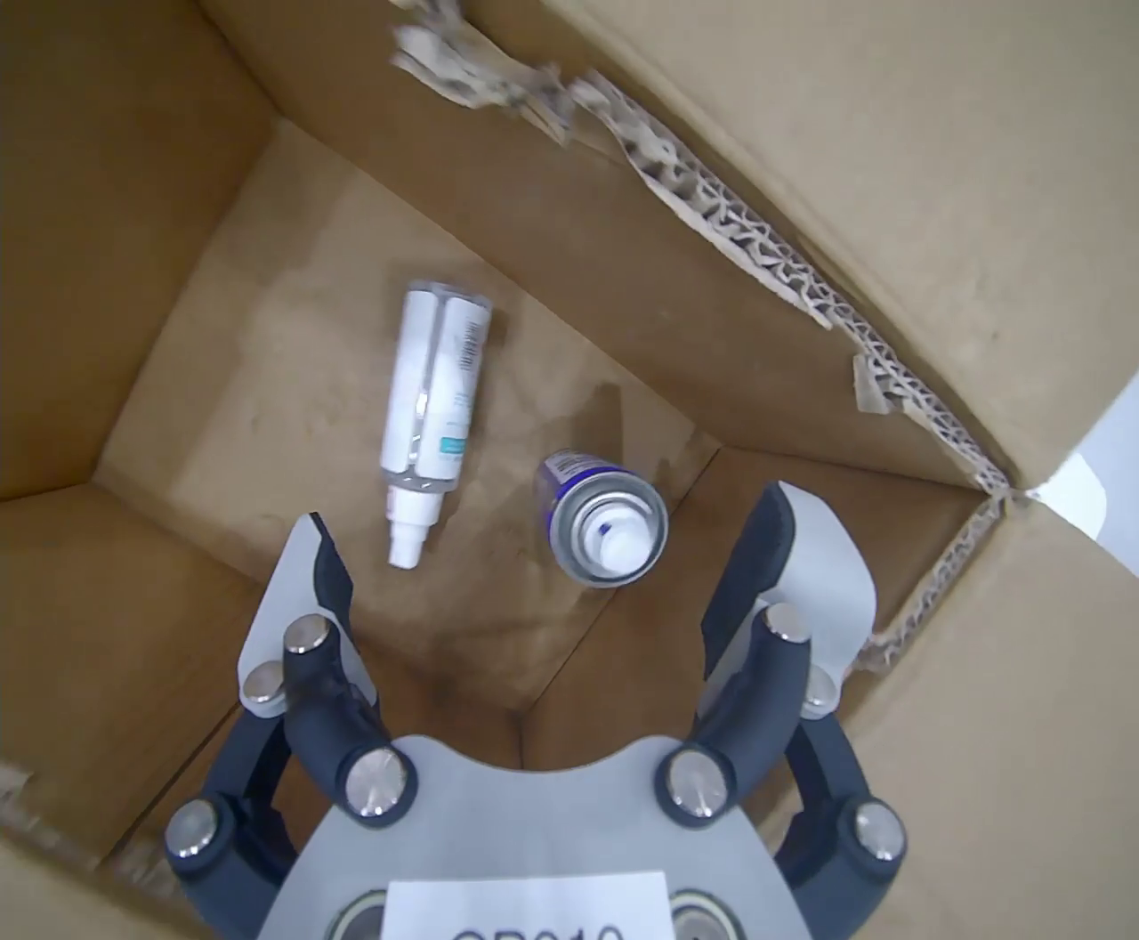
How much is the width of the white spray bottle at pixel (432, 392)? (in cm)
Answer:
4.0 centimetres.
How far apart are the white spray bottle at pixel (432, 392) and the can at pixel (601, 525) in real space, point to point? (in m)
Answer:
0.105 metres.
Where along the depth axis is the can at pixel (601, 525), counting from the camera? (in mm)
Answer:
162 millimetres.
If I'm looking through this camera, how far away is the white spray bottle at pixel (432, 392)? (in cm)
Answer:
20.6 centimetres.
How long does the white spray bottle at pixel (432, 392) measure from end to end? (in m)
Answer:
0.144 metres.
